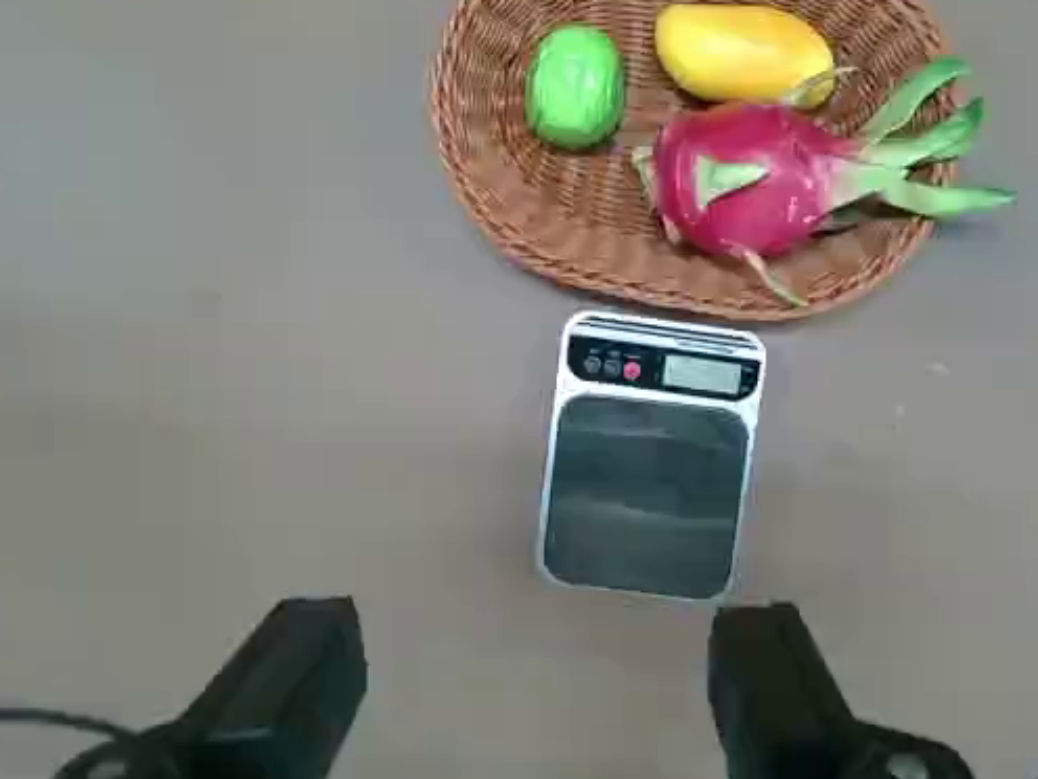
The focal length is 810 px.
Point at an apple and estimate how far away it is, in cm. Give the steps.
Location: (574, 84)
Endpoints: (574, 24), (574, 149)
Size in the image = 149 - 24 = 125 px
Physical size ≈ 7.8 cm
Depth = focal length × physical size / size in the image = 810 × 7.8 / 125 = 50.5 cm
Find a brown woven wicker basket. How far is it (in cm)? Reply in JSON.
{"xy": [610, 252], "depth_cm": 56.7}
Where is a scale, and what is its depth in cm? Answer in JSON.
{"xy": [645, 495], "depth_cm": 59.3}
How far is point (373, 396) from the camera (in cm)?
61.5
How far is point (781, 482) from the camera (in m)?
0.610
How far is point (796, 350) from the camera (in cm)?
60.0
